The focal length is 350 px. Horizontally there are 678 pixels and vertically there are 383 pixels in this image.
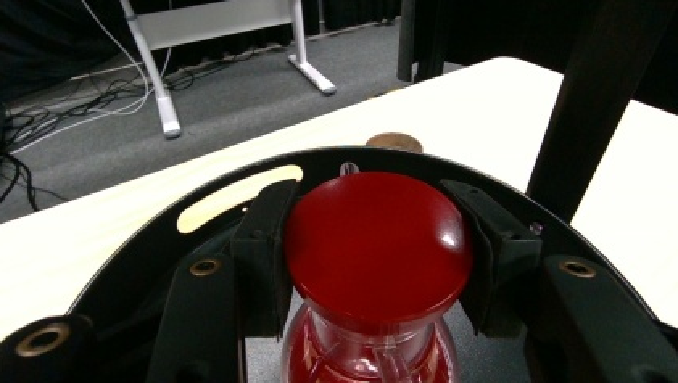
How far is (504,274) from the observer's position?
2.93 inches

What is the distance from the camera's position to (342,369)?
0.088 meters

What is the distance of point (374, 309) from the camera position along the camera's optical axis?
69 millimetres

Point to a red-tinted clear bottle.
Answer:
(376, 264)

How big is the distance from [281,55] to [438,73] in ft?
3.428

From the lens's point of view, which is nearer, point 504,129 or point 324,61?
point 504,129

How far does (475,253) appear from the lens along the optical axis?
8.2 cm

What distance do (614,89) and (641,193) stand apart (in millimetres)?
165

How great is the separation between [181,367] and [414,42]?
1.457 metres

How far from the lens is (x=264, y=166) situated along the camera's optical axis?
23.2cm

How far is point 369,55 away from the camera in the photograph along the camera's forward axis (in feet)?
6.578

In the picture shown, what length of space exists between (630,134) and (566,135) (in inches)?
8.19

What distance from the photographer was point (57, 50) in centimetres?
158.8

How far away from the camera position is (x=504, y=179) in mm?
274

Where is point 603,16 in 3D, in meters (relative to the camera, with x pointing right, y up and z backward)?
(0.097, 0.064, -0.127)

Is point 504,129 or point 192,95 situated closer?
point 504,129

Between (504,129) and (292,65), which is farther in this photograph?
(292,65)

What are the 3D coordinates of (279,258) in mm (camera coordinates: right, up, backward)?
(-13, -15, -78)
